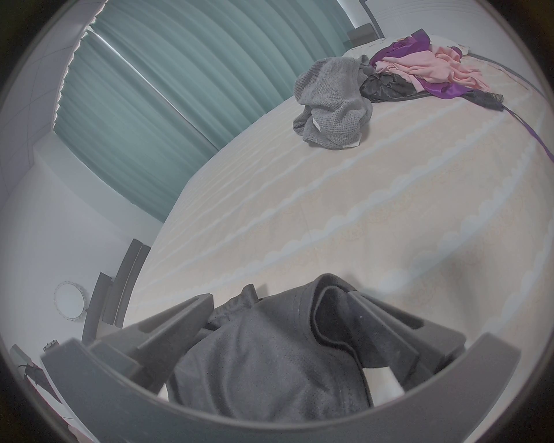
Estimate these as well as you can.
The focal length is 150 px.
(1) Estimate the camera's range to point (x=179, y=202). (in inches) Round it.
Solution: about 35 inches
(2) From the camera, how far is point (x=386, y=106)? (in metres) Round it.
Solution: about 0.21 metres
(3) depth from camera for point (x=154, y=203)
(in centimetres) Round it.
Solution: about 181 centimetres
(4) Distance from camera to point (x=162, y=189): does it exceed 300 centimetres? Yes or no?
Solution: no
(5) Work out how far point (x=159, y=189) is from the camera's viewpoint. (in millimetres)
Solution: about 1649 millimetres
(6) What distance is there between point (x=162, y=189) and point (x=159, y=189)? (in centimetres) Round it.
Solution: about 4 centimetres
